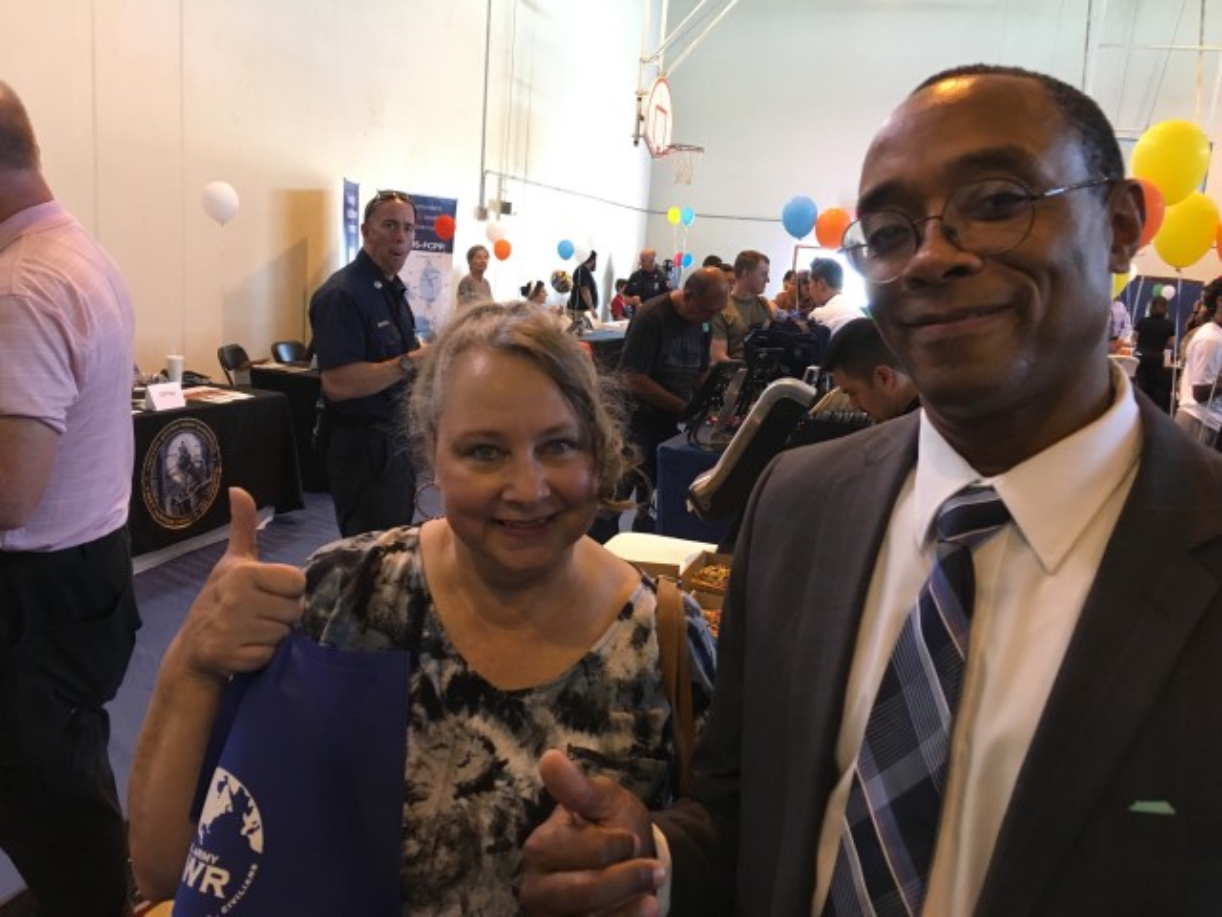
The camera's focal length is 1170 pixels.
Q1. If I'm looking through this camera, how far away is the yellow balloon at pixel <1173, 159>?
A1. ~357.6 cm

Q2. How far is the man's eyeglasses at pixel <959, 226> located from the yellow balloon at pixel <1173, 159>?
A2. ~330.7 cm

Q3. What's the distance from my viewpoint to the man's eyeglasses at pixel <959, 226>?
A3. ~72.9 cm

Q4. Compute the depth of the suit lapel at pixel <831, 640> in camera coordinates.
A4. ~77.1 cm

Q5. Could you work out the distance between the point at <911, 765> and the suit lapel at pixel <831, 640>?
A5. ~9.5 cm

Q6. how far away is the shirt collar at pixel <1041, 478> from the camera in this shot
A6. ~71.8 cm

